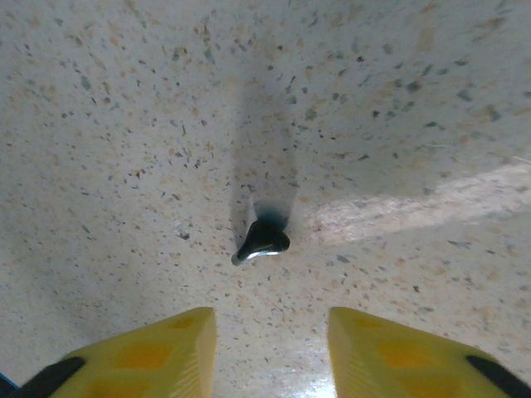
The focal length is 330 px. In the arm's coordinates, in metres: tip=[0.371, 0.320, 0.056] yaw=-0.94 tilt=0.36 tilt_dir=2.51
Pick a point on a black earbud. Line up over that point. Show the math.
Black earbud: at (261, 240)
Where the gripper would land: (307, 236)
Offset right in the picture ≈ -0.015 m
Offset up in the picture ≈ 0.001 m
Picture right, in the arm's axes = (cos(yaw), sin(yaw)) = (cos(-0.94), sin(-0.94)) = (0.590, -0.808)
Picture up, in the arm's axes = (-sin(yaw), cos(yaw)) = (0.808, 0.590)
Move = offset right × picture right + offset up × picture up = -0.015 × (0.590, -0.808) + 0.001 × (0.808, 0.590) = (-0.008, 0.013) m
Goal = tip + move = (0.371, 0.320) + (-0.008, 0.013) = (0.363, 0.333) m
Length of the move = √((-0.008)² + 0.013²) = 0.015 m
Already lined up (within 0.02 m)? 0.015 < 0.02, so yes
